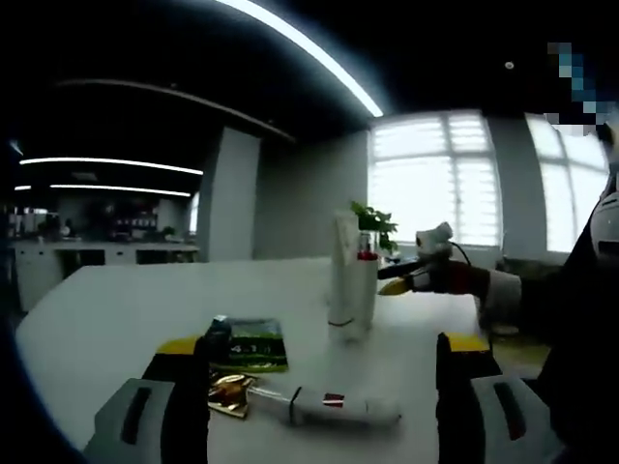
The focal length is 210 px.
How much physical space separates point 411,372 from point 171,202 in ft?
19.184

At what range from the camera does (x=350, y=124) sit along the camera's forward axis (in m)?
2.818

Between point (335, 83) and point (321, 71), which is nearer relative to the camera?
point (321, 71)

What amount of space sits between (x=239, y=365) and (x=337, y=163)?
312.0 cm

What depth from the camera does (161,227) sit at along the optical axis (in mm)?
4056

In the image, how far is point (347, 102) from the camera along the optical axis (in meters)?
2.567

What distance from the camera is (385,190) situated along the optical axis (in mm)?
2589

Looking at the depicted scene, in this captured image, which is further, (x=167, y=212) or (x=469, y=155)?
(x=167, y=212)

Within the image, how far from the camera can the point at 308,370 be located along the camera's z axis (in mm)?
205

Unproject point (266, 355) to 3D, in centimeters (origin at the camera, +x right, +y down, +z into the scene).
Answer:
(-6.7, 14.0, 22.6)

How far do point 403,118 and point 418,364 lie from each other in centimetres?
310.4

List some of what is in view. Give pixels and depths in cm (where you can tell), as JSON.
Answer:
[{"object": "red band", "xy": [367, 256]}, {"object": "tall white tube", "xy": [342, 280], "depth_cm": 27.2}, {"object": "green packet", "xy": [249, 345], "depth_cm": 24.3}, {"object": "white worktop", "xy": [116, 309]}, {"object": "shiny gold packet", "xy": [228, 393], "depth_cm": 14.2}]

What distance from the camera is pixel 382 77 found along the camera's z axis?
1.896 meters

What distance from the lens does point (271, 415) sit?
0.124 m

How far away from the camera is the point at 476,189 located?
1832 millimetres

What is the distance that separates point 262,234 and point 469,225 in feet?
11.601

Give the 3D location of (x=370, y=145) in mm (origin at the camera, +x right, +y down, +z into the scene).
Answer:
(750, -1438, 2678)

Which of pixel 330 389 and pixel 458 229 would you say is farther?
pixel 458 229
